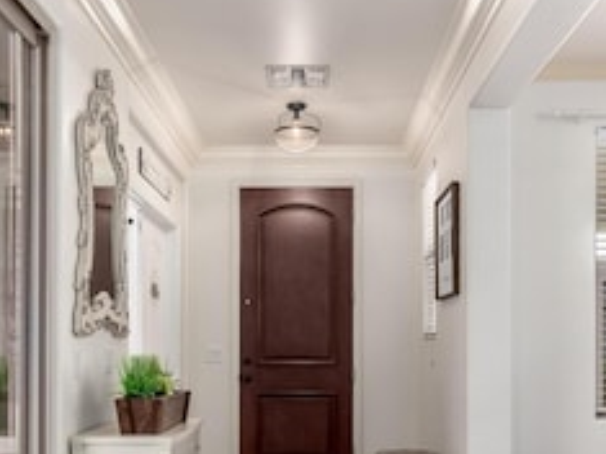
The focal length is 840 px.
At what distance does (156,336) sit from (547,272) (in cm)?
256

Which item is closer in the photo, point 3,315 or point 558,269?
point 3,315

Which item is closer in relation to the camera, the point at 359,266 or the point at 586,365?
the point at 586,365

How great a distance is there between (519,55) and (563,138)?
4.27 feet

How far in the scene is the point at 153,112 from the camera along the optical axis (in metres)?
5.01

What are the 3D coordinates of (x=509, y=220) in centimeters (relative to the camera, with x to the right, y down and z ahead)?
(103, -2, 424)

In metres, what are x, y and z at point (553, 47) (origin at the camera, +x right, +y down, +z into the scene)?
(1.00, -0.70, 3.47)

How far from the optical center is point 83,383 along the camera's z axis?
3329mm

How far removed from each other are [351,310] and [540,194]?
82.1 inches

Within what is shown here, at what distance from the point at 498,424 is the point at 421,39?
1.94 m

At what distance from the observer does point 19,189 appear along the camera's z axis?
2913 mm

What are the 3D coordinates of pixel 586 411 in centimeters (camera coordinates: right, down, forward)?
(155, 101, 447)

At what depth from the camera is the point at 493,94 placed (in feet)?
13.3

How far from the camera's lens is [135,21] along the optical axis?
13.3ft

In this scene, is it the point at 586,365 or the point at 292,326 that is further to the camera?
the point at 292,326

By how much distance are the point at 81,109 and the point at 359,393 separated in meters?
3.52

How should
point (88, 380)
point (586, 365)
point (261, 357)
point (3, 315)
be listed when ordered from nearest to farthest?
1. point (3, 315)
2. point (88, 380)
3. point (586, 365)
4. point (261, 357)

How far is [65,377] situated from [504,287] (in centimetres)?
221

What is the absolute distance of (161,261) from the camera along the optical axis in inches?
232

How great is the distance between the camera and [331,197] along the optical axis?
6.47m

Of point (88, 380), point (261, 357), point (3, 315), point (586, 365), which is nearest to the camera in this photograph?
point (3, 315)

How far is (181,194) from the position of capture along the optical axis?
20.8 ft

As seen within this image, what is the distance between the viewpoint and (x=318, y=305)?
20.8ft
